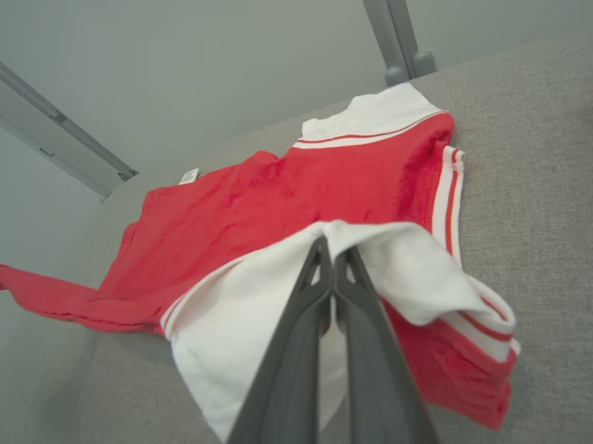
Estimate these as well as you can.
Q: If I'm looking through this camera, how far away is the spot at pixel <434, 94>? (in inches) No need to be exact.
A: approx. 11 inches
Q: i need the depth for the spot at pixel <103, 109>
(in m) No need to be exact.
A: approx. 0.90 metres
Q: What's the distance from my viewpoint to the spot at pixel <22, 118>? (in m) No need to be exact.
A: approx. 0.89 metres
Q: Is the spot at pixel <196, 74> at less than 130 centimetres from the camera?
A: yes
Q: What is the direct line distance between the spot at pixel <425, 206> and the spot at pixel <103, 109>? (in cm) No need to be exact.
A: approx. 99 centimetres
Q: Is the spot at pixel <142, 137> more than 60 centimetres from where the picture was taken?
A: yes
